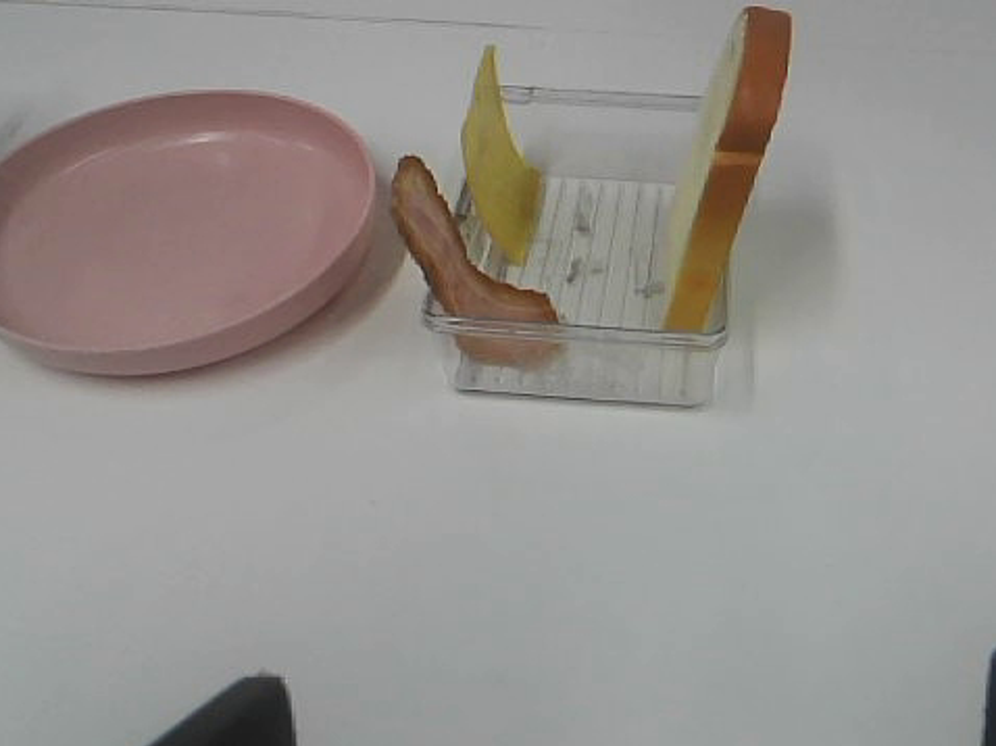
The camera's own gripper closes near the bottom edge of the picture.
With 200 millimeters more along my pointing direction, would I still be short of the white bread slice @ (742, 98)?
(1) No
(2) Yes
2
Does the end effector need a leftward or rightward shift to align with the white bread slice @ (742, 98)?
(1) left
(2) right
2
